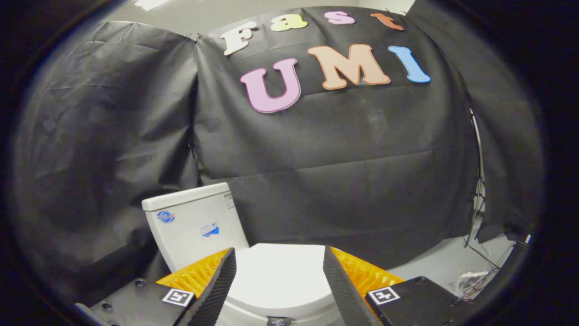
Compute the depth of the point at (372, 152) in camera coordinates. (in inches) -> Looks like 26.9 inches.
If I'm looking through this camera, how far away is the point at (220, 91) (inches)? -> It's roughly 33.9 inches from the lens.
From where this photo was taken, how far away is the point at (379, 172) (inches)? -> Maybe 26.6 inches.
What depth does the camera see the point at (415, 105) at (inches)? -> I'd say 24.9 inches.
Find the depth of the point at (346, 214). (in inches) -> Somewhere near 27.9 inches.
Could you check if the point at (294, 62) is closer to the camera than 70 inches? -> yes
Is it more than 16 inches from the camera to the point at (213, 218)? -> yes
